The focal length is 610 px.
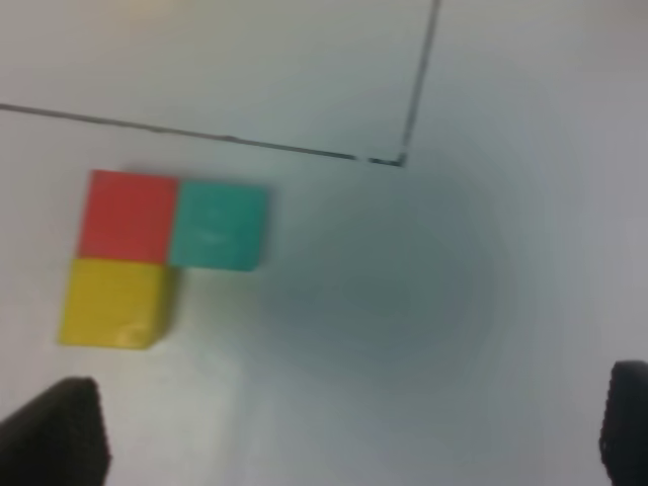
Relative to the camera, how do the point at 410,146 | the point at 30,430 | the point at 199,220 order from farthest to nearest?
the point at 410,146
the point at 199,220
the point at 30,430

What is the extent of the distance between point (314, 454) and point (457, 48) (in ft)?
0.756

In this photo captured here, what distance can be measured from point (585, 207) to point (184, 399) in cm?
23.8

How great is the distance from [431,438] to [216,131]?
0.198 meters

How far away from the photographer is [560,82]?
1.136 feet

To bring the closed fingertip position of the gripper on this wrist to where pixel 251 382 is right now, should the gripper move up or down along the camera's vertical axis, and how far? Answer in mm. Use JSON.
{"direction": "down", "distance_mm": 41}

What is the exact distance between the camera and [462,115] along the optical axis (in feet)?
1.113

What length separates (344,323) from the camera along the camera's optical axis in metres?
0.324

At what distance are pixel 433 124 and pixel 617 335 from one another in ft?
0.500

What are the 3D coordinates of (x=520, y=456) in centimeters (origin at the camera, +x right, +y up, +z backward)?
(10.3, -11.2, -32.9)

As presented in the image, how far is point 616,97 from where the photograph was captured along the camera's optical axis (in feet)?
1.144

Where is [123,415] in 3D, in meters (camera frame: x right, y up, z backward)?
(-0.101, -0.085, -0.310)

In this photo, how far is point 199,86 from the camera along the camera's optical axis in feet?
1.073

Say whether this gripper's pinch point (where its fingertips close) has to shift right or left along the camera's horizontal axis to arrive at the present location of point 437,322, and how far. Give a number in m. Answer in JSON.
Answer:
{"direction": "right", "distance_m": 0.057}

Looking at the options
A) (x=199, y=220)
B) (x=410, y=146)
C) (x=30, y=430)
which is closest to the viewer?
(x=30, y=430)

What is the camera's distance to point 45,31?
323 millimetres

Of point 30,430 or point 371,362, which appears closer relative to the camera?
point 30,430

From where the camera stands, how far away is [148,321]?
0.281 meters

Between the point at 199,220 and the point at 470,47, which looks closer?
the point at 199,220

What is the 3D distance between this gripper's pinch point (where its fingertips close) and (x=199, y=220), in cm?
18.2

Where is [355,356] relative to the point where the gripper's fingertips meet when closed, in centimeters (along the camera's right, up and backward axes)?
(1.3, -2.9, -20.3)

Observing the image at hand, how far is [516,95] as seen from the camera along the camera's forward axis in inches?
13.51

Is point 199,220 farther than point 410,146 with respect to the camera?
No

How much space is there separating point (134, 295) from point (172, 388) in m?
0.060

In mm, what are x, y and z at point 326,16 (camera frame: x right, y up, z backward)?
(0, 123, -336)

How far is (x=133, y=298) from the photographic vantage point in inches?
11.04

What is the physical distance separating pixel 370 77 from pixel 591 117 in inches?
4.96
